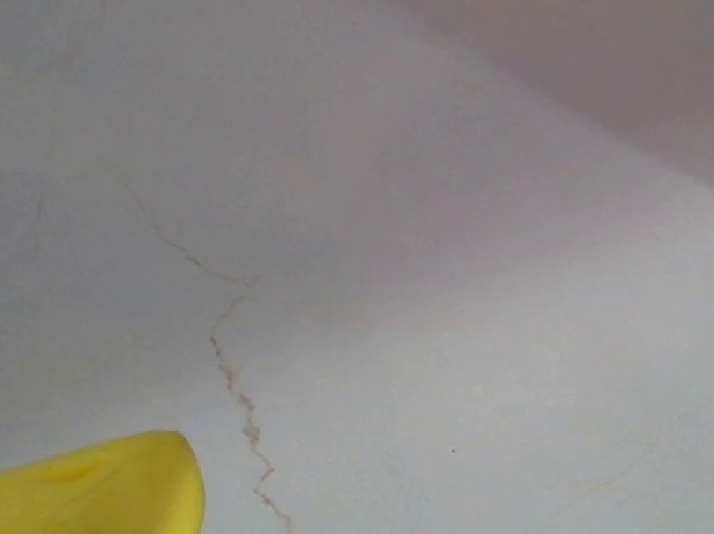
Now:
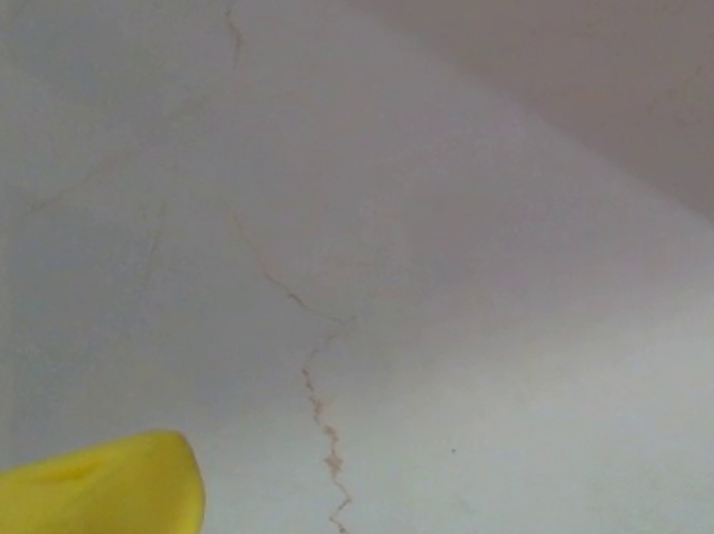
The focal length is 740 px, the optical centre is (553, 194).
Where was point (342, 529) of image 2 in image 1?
[266, 500]
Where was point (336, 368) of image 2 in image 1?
[244, 333]
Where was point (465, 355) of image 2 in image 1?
[379, 309]
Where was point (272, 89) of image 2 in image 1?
[146, 30]
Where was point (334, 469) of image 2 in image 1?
[253, 439]
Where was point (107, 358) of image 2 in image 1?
[3, 341]
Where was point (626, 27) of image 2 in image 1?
out of view
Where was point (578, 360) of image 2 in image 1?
[498, 307]
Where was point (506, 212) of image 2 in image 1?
[411, 150]
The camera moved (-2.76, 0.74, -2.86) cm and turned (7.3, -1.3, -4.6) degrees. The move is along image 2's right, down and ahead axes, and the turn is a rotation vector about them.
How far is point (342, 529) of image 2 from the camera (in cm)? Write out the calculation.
Same point in image 1: (266, 500)
Lens distortion: small
Corrected for the turn = (266, 500) rotated by (-7.3, 1.3, 4.6) degrees = (239, 588)
Shift in x = 239 - 342 = -103 px
Pixels from centre = 239 - 553 = -314 px
Depth = (focal length × move right - pixels from centre × move ahead) / shift = (740 × (-2.76) - (-314) × (-2.86)) / (-103) = (-2042.4 - 898.04) / (-103) = -2940.44 / (-103) = 28.5 cm
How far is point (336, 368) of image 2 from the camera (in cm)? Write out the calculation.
Same point in image 1: (244, 333)
Lens distortion: small
Corrected for the turn = (244, 333) rotated by (-7.3, 1.3, 4.6) degrees = (240, 406)
Shift in x = 240 - 336 = -96 px
Pixels from centre = 240 - 553 = -313 px
Depth = (focal length × move right - pixels from centre × move ahead) / shift = (740 × (-2.76) - (-313) × (-2.86)) / (-96) = (-2042.4 - 895.18) / (-96) = -2937.58 / (-96) = 30.6 cm
